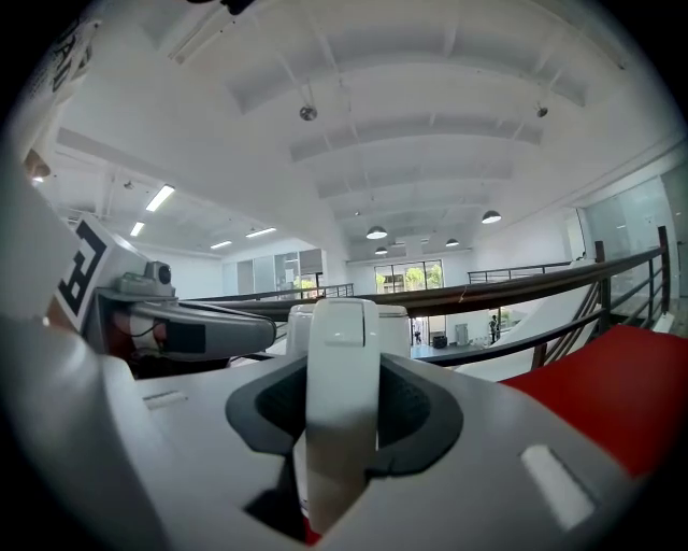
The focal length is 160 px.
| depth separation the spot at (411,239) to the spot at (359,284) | 1.23 m |
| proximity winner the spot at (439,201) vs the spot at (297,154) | The spot at (297,154) |
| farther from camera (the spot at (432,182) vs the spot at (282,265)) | The spot at (282,265) |
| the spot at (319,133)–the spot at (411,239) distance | 4.97 m |
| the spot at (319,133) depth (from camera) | 2.37 m |
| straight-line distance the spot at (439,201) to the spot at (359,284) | 4.63 m |
